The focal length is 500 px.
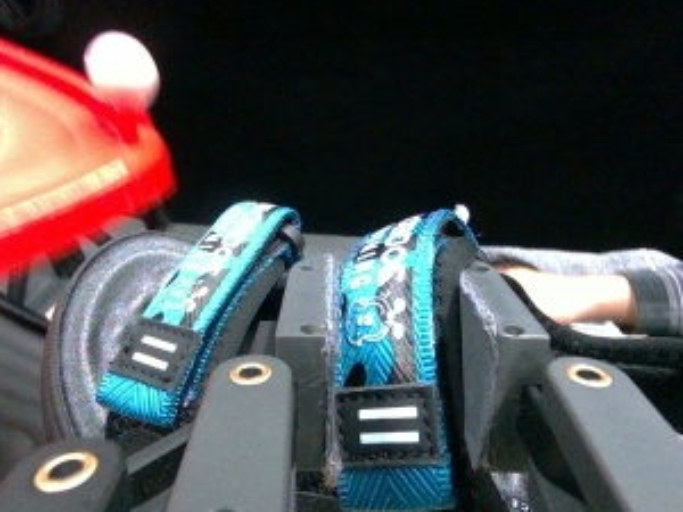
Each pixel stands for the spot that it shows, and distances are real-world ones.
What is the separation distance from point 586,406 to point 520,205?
55.11 inches

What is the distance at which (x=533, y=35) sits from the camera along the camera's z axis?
113.4cm

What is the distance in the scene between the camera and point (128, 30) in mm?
1286

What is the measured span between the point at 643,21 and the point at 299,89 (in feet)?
2.658

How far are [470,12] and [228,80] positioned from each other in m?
0.625

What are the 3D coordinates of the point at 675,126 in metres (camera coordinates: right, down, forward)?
(0.820, -0.319, 1.200)

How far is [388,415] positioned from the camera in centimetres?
8.5

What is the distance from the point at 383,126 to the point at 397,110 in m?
0.055

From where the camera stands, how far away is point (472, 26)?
44.96 inches

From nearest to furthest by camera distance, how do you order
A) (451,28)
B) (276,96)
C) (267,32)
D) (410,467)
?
(410,467) < (451,28) < (267,32) < (276,96)

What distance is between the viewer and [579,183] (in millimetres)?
1312

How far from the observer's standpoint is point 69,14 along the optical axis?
128.4cm

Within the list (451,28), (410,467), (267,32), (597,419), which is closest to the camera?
(597,419)

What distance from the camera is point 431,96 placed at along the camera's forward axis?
4.079ft

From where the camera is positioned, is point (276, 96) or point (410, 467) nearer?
point (410, 467)

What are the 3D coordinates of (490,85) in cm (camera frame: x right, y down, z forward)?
(36.5, -41.8, 120.7)

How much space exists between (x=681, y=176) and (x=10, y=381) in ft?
4.849

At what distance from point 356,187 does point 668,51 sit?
2.668ft

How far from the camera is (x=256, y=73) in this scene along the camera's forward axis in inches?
50.72

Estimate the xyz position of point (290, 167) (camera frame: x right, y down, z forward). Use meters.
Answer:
(-0.145, -0.253, 1.417)

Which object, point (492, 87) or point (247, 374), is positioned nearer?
point (247, 374)

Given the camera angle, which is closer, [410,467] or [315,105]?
[410,467]

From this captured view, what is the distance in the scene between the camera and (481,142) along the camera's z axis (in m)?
1.287
